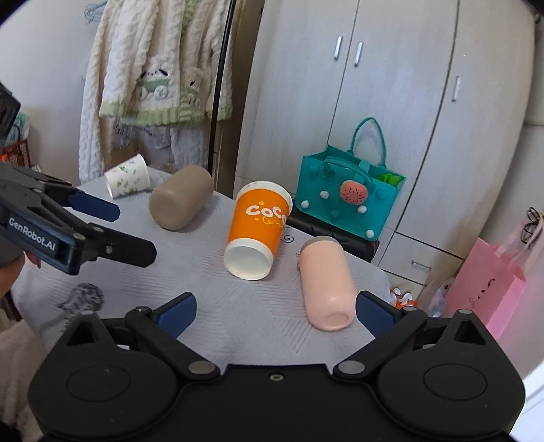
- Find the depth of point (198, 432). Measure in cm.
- 3.7 centimetres.
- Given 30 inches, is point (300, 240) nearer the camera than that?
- Yes.
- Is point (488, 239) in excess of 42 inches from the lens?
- No.
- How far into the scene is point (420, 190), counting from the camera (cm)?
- 78.5 centimetres.
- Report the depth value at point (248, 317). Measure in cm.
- 26.5 centimetres.
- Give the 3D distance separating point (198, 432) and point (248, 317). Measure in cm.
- 23.4 centimetres.
